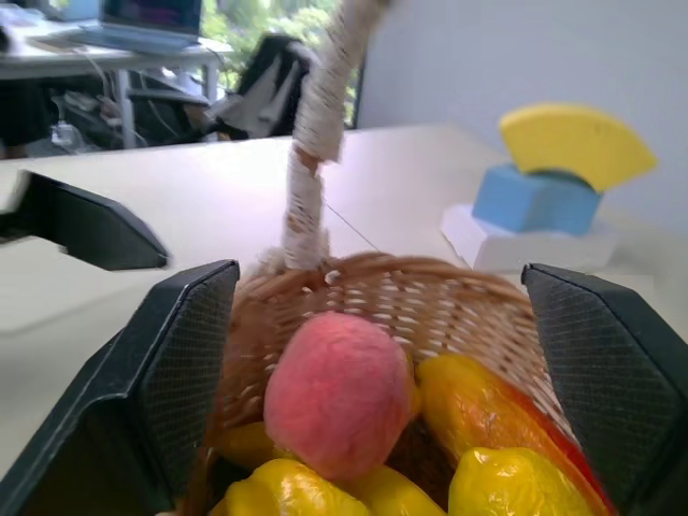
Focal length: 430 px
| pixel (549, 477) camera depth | 155 mm. |
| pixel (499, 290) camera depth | 215 mm. |
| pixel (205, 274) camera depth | 85 mm. |
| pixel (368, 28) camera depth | 148 mm. |
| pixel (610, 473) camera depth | 70 mm. |
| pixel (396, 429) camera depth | 174 mm. |
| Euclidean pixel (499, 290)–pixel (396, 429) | 90 mm. |
